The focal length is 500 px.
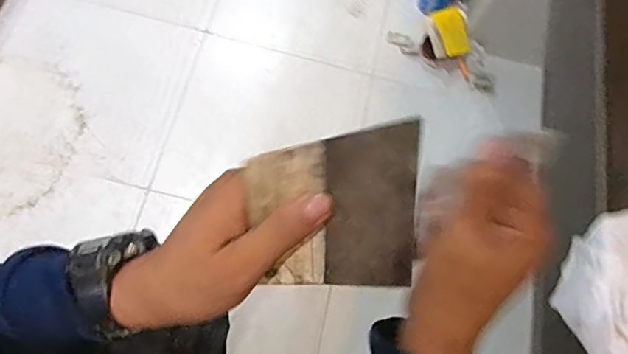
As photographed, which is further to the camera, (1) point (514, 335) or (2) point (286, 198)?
(1) point (514, 335)

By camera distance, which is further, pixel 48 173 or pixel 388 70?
pixel 388 70

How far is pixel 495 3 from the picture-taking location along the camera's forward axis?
167.7 centimetres

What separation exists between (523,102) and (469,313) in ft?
5.67

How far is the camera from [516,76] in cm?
182.3

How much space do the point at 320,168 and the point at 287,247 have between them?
4.7cm

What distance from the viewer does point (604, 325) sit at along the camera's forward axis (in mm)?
720

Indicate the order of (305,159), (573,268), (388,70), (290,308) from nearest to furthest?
(305,159) → (573,268) → (290,308) → (388,70)

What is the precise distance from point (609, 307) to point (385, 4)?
1.46m

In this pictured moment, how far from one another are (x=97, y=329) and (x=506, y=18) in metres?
1.73

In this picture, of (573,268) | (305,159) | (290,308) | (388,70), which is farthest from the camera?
(388,70)

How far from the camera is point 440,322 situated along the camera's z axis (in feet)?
0.95

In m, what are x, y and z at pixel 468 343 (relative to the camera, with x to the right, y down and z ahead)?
(0.091, 0.098, 0.294)

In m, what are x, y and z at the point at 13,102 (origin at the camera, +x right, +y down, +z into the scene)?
(-0.972, -0.240, 1.620)

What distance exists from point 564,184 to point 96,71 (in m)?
1.49

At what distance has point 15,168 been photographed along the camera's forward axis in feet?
5.08

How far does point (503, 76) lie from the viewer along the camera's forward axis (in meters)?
1.84

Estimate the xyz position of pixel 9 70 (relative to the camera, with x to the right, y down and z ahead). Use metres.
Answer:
(-1.004, -0.352, 1.654)

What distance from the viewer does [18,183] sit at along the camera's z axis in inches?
60.56

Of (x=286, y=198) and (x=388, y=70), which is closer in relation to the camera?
(x=286, y=198)

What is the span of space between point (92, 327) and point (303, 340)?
119.2 cm

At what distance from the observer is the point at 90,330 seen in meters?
0.30

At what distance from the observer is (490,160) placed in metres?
0.30
